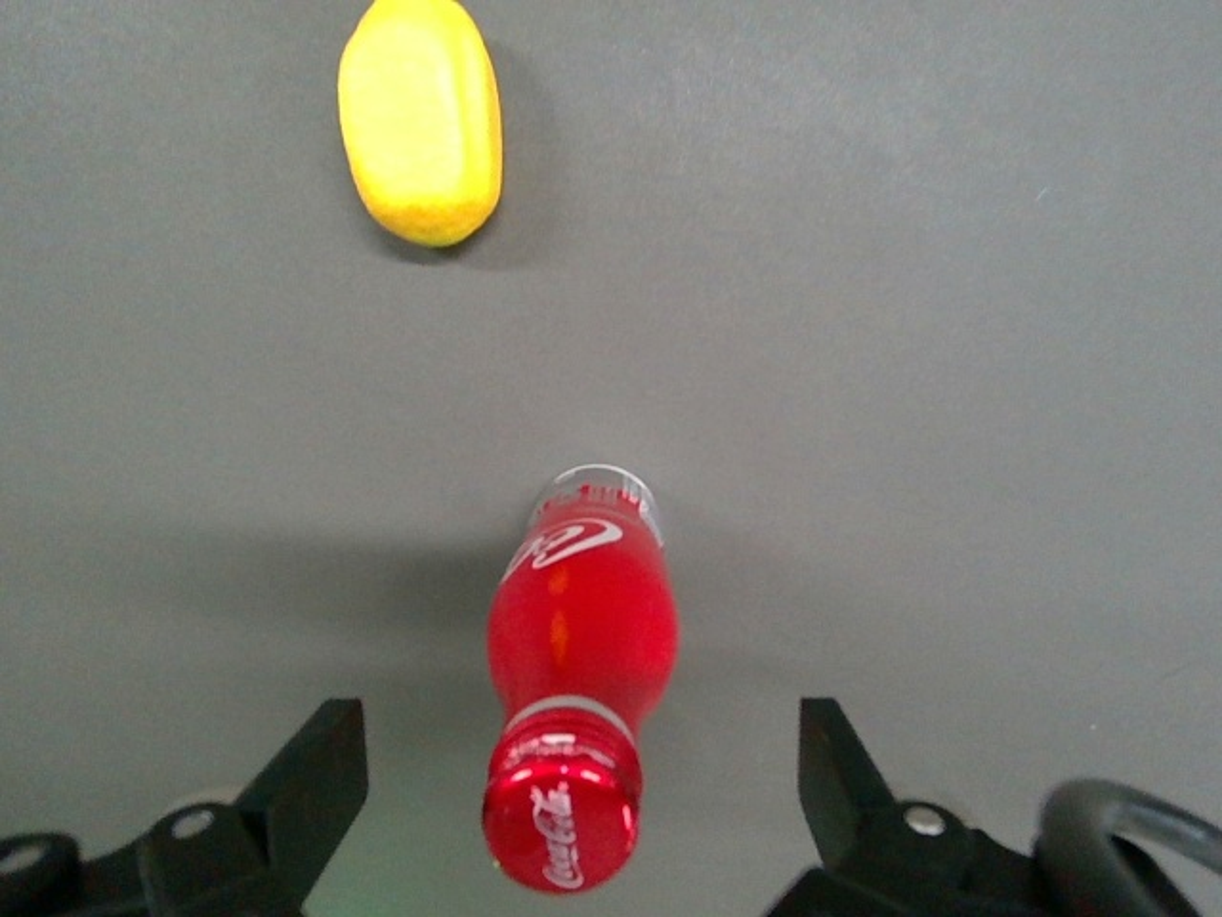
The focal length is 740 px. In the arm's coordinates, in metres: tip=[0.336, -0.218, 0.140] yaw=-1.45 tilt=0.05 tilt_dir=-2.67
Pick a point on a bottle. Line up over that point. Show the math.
Bottle: pixel (577, 660)
Spot straight below the gripper: (573, 712)
Gap right in the picture: about 0.002 m
Gap up in the picture: about 0.013 m
Picture right, in the arm's axes = (cos(yaw), sin(yaw)) = (cos(-1.45), sin(-1.45)) = (0.121, -0.993)
Picture up, in the arm's axes = (-sin(yaw), cos(yaw)) = (0.993, 0.121)
Move = gap right * picture right + gap up * picture up = 0.002 * (0.121, -0.993) + 0.013 * (0.993, 0.121) = (0.013, 0.000) m
New position = tip + move = (0.336, -0.218) + (0.013, 0.000) = (0.349, -0.218) m
Length of the move = sqrt(0.013^2 + 0.000^2) = 0.013 m
Lined up before the move (within 0.02 m)? 0.013 < 0.02, so yes
